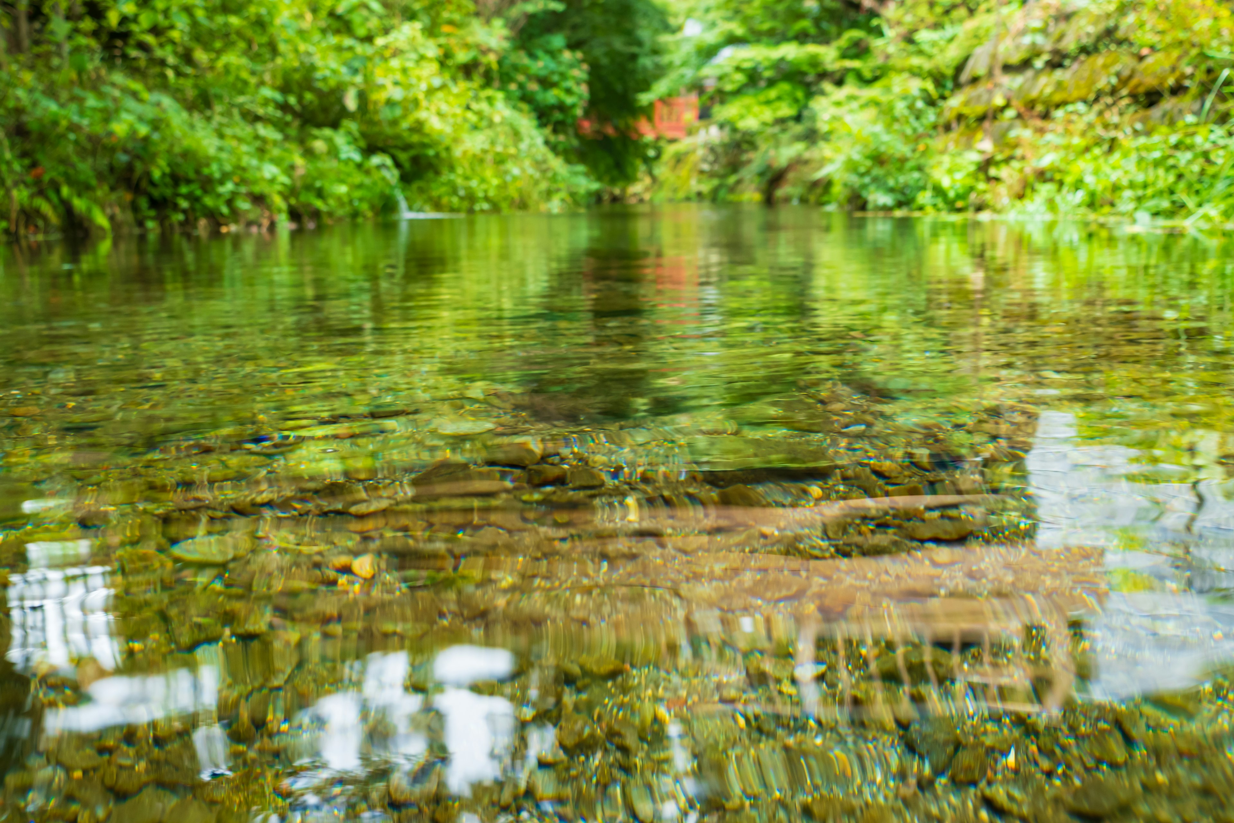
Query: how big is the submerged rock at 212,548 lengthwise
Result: close to 0.12 m
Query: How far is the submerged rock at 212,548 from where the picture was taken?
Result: 2.15 m.
